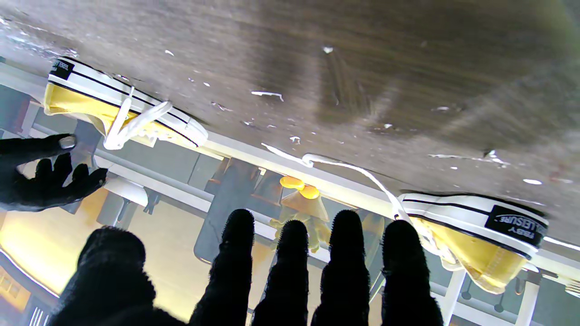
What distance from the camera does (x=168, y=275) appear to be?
1.748 feet

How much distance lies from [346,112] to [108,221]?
0.637m

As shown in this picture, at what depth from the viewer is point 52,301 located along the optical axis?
1.813 feet

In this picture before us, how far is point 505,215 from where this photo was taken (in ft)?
0.603

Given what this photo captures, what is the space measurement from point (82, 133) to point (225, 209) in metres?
0.445

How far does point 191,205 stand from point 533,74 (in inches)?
22.27

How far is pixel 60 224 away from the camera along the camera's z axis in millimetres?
588

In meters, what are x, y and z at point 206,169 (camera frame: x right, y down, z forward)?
(-0.169, -0.014, 0.560)

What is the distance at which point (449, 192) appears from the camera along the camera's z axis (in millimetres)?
241

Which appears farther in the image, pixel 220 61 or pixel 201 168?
pixel 201 168

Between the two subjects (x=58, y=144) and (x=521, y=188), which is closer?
(x=521, y=188)

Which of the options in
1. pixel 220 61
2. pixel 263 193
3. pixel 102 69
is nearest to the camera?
pixel 220 61

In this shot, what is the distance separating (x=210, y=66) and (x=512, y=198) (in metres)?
0.219

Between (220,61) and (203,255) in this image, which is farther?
(203,255)

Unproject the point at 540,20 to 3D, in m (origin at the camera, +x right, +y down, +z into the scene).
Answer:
(0.049, -0.029, 0.045)

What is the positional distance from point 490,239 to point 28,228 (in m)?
0.890

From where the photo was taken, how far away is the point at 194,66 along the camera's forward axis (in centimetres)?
14.7

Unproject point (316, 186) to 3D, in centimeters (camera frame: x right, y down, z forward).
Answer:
(7.0, 2.2, 49.2)

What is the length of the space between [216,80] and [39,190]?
11.77 inches

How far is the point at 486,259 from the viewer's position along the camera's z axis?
18.9 centimetres

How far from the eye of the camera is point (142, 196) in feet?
1.890

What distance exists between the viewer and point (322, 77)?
0.102 metres

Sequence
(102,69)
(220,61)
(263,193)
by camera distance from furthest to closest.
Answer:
(263,193), (102,69), (220,61)
